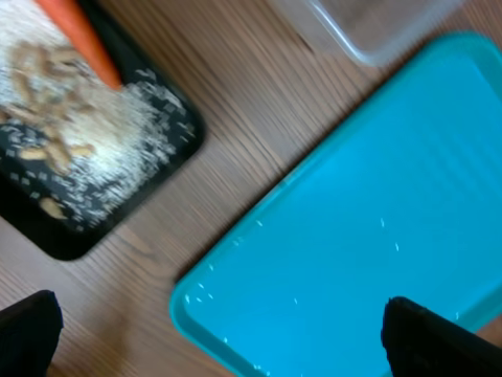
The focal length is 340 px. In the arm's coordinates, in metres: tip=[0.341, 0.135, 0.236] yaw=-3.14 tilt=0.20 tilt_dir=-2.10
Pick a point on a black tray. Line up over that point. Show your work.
Black tray: at (62, 241)
Spot straight below the gripper: (196, 153)
Offset right in the image ≈ -0.130 m
Offset up in the image ≈ -0.081 m
Image right, in the arm's axes = (cos(yaw), sin(yaw)) = (cos(-3.14), sin(-3.14)) = (-1.000, -0.002)
Image up, in the arm's axes = (-sin(yaw), cos(yaw)) = (0.002, -1.000)
Move = offset right × image right + offset up × image up = -0.130 × (-1.000, -0.002) + (-0.081) × (0.002, -1.000) = (0.130, 0.081) m
Target = tip + move = (0.341, 0.135) + (0.130, 0.081) = (0.471, 0.216) m
Distance to move = √(0.130² + 0.081²) = 0.153 m
Lined up before the move (within 0.02 m)? 0.153 ≥ 0.02, so no
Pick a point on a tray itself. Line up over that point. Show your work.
Tray itself: at (408, 215)
Spot straight below the gripper: (196, 153)
Offset right in the image ≈ 0.226 m
Offset up in the image ≈ -0.066 m
Image right, in the arm's axes = (cos(yaw), sin(yaw)) = (cos(-3.14), sin(-3.14)) = (-1.000, -0.002)
Image up, in the arm's axes = (-sin(yaw), cos(yaw)) = (0.002, -1.000)
Move = offset right × image right + offset up × image up = 0.226 × (-1.000, -0.002) + (-0.066) × (0.002, -1.000) = (-0.226, 0.066) m
Target = tip + move = (0.341, 0.135) + (-0.226, 0.066) = (0.115, 0.201) m
Distance to move = √((-0.226)² + 0.066²) = 0.235 m
Lined up before the move (within 0.02 m)? 0.235 ≥ 0.02, so no
